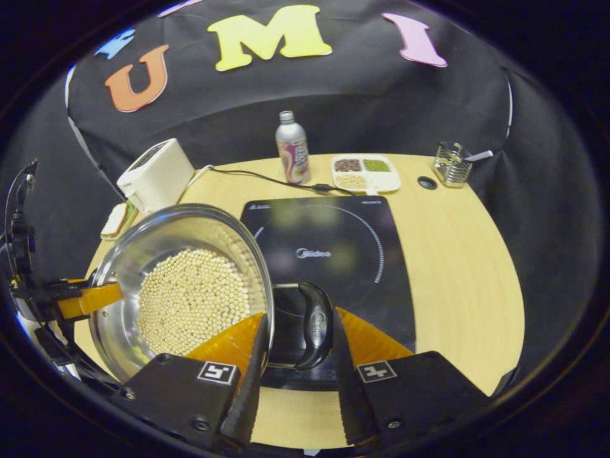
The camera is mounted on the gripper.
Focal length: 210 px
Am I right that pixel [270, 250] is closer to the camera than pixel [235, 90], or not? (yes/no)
yes
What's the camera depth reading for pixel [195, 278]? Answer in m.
0.218
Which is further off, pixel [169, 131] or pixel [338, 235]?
pixel [169, 131]
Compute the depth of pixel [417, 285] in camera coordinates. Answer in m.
0.283
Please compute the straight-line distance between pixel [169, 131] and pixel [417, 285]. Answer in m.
0.854
